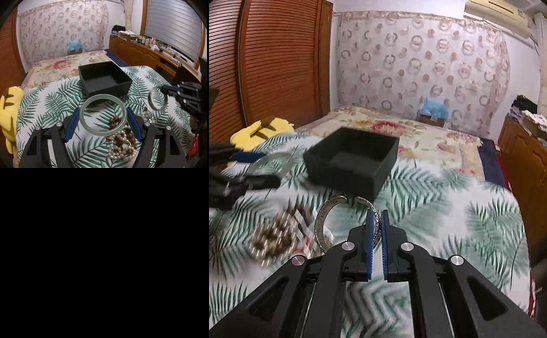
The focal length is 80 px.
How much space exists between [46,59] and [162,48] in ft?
8.737

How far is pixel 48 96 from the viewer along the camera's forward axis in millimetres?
220

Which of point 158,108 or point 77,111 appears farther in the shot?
point 158,108

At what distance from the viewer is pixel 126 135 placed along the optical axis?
5.65 inches

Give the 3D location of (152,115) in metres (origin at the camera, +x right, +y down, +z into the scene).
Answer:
(0.145, 0.082, 0.193)

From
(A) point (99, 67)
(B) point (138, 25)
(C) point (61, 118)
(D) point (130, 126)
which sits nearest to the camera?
(D) point (130, 126)

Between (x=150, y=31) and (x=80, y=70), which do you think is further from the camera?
(x=150, y=31)

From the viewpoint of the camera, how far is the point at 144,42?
1.402 m

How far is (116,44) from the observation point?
71.58 inches

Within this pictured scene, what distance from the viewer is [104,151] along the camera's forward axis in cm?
12.8

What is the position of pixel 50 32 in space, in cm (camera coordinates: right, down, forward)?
(-120.4, -127.1, 116.2)

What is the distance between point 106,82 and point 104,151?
0.218 m

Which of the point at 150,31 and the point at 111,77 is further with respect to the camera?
the point at 150,31

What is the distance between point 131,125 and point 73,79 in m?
0.256

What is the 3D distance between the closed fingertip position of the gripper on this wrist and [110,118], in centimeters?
5.9

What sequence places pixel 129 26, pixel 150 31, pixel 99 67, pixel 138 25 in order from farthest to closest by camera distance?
1. pixel 129 26
2. pixel 138 25
3. pixel 150 31
4. pixel 99 67

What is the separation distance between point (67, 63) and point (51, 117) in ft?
3.272

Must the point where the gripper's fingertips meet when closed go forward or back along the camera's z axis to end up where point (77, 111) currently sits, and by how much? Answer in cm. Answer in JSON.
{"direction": "back", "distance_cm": 2.5}

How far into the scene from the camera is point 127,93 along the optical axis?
0.246 m

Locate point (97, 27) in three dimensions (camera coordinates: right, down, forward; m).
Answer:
(-0.156, -1.541, 1.587)

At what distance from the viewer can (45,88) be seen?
0.244 meters

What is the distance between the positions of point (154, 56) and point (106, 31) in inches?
58.44

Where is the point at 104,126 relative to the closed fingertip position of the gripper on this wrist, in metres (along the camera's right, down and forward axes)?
(0.002, 0.057, 0.040)

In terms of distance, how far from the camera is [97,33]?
1.705m

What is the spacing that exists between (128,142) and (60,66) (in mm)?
1089

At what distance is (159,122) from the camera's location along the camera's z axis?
0.176 meters

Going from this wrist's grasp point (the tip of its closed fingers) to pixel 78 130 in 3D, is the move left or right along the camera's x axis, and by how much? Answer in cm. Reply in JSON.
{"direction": "left", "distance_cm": 5.7}
